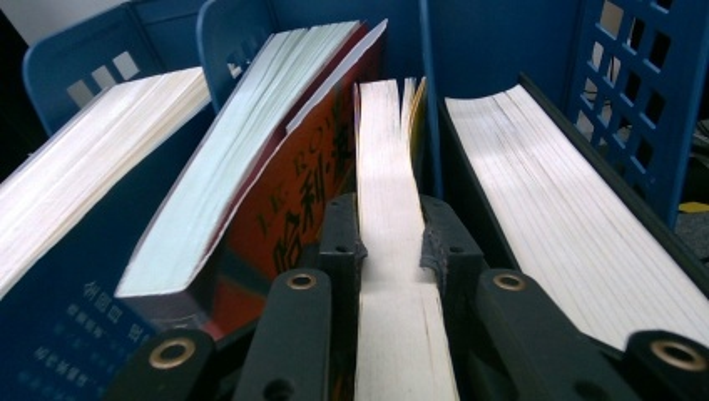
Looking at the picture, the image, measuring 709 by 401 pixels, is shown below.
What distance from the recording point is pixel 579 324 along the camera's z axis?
8.2 cm

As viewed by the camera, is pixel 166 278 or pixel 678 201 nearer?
pixel 166 278

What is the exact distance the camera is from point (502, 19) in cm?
19.2

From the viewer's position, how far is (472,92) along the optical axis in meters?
0.221

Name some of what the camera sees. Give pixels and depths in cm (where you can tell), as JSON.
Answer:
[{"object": "thin book", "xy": [390, 251]}, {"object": "red-covered book", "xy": [293, 208], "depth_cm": 12.6}]

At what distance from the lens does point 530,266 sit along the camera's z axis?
9.5 centimetres

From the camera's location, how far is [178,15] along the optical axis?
8.20 inches

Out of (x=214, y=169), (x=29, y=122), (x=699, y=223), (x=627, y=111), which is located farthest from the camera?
(x=29, y=122)

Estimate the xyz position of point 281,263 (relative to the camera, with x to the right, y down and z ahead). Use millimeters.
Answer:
(-21, 18, 106)

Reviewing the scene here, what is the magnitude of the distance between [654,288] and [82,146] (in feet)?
0.606

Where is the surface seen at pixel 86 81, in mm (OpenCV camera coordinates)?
(-132, -60, 178)

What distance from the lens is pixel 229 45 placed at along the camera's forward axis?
0.155 m

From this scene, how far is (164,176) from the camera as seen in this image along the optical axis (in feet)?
0.427

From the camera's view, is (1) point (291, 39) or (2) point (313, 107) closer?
(2) point (313, 107)

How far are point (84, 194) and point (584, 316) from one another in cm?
14.0

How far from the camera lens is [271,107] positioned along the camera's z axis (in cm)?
12.7

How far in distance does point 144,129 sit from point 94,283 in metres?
0.061

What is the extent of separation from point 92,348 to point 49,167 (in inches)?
2.63
